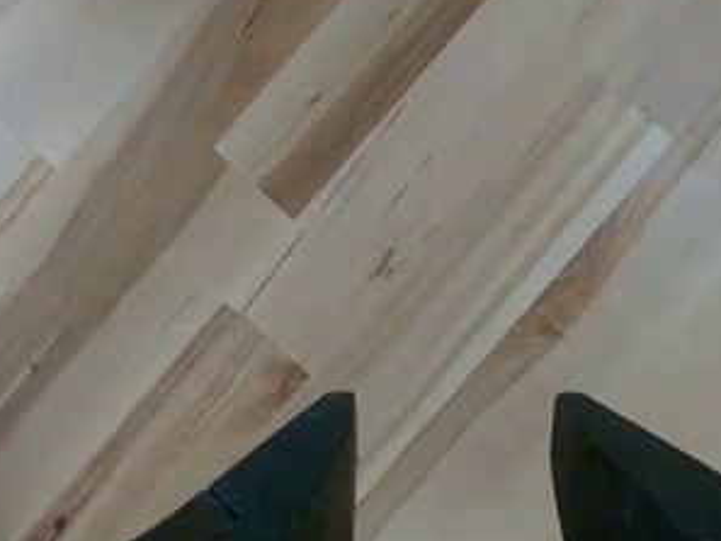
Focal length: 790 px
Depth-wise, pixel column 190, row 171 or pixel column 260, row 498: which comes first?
pixel column 260, row 498

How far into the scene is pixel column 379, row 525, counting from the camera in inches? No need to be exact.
11 inches

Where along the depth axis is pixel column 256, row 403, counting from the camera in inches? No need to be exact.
12 inches

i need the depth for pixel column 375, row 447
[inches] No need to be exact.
11 inches

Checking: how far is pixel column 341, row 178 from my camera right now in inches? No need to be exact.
12 inches

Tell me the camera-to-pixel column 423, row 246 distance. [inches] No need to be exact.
11 inches

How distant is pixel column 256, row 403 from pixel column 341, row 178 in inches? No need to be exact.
4 inches

